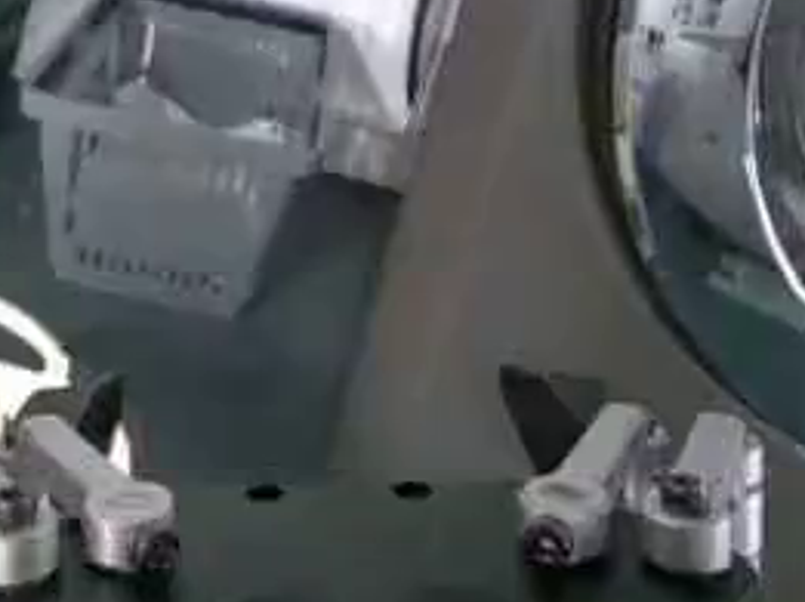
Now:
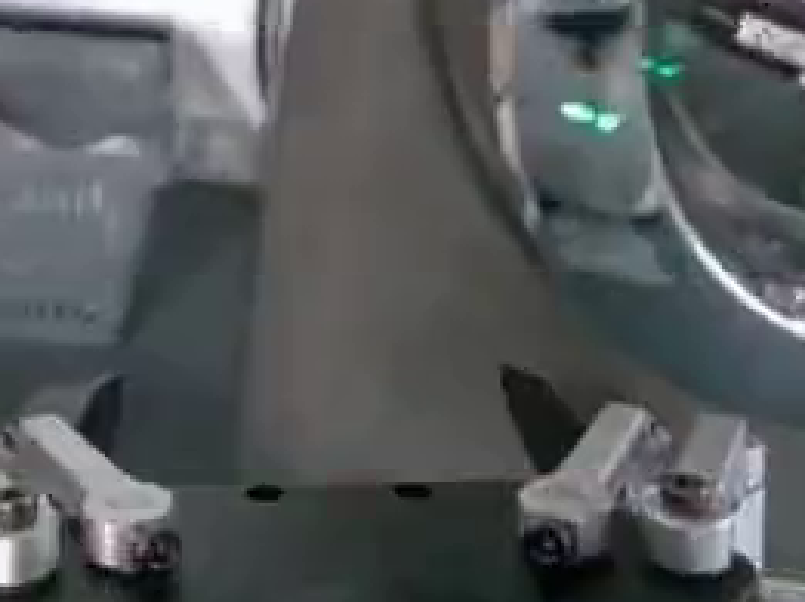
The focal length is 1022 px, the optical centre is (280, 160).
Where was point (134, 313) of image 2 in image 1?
[258, 291]
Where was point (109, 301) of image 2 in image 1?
[238, 277]
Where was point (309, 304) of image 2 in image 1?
[431, 307]
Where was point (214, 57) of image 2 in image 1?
[368, 55]
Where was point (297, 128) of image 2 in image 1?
[442, 134]
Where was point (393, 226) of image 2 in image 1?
[523, 245]
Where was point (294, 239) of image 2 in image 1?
[425, 243]
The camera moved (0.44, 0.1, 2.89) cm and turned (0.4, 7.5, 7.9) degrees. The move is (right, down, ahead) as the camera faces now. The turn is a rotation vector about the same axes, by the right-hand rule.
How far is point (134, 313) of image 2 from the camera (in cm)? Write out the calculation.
Match in image 1: (258, 291)
Lens distortion: small
Corrected for the turn = (258, 291) rotated by (-0.4, -7.5, -7.9) degrees = (142, 311)
Disparity in x = 142 − 134 = 8 px, too small to triangulate
Depth ≈ 107.4 cm
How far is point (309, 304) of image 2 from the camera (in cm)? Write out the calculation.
Match in image 1: (431, 307)
Lens distortion: small
Corrected for the turn = (431, 307) rotated by (-0.4, -7.5, -7.9) degrees = (316, 300)
Disparity in x = 316 − 309 = 7 px, too small to triangulate
Depth ≈ 62.2 cm
